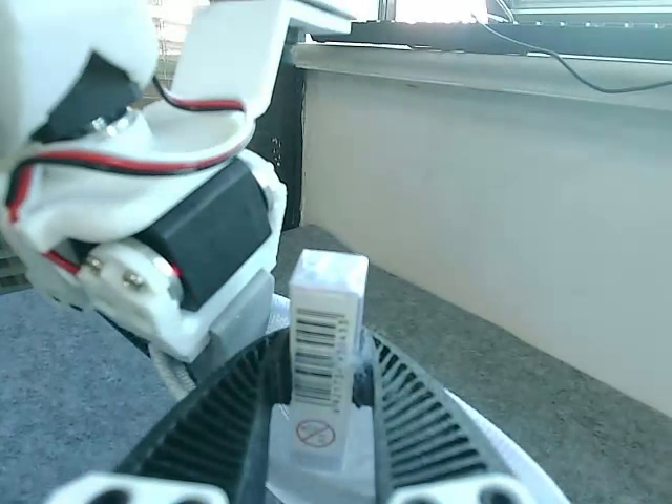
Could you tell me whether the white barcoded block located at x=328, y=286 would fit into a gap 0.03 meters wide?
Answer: Yes.
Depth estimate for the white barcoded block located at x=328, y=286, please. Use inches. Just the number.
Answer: 4.1
